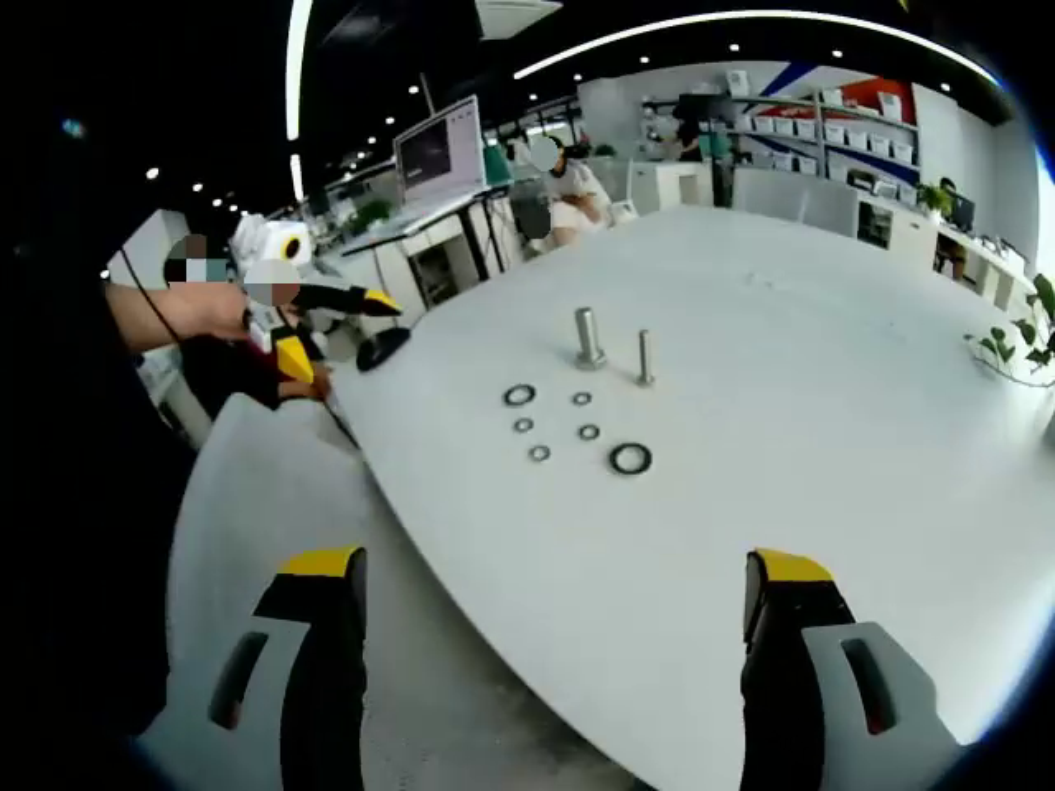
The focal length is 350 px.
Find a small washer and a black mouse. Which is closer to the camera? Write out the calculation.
Small washer: at (643, 465), depth ≈ 27.3 cm
Black mouse: at (375, 350), depth ≈ 50.3 cm
Depths: 27.3 < 50.3
Answer: small washer
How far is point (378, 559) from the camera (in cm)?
25.6
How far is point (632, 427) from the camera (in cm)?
30.7
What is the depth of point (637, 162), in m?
2.538
